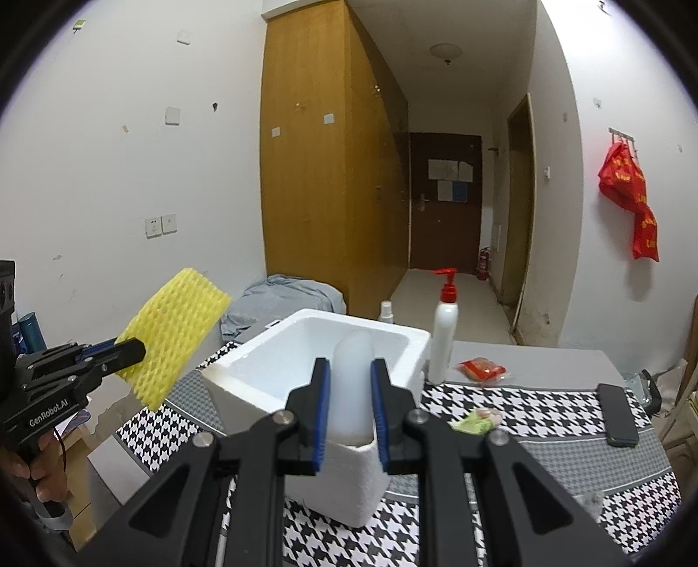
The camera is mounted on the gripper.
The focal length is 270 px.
Input: Determine whether the foam box near <262, 371> is positioned at a distance of less than 400 millimeters from the camera. Yes or no?
Output: yes
Input: Determine whether the pump bottle near <445, 332> is positioned at a distance of less than 610 millimeters from the camera. Yes or no?
Output: yes
Input: Determine whether pixel <457, 126> is positioned at a distance of less than 1000 millimeters from the camera. Yes or no?
Output: no
Input: Determine whether the green wrapper near <473, 421> is positioned at a distance of less than 700 millimeters from the camera. Yes or no?
Output: yes
Input: Determine whether the sleeve near <175, 332> is positioned at a distance of less than 330 millimeters from the camera. Yes or no?
Output: yes
Input: Determine whether the red packet near <482, 369> is positioned at a distance of less than 900 millimeters from the camera. Yes or no?
Output: yes
Input: How far is pixel <340, 129> located from pixel <487, 302>? No need to be exact.
Output: 2363 millimeters
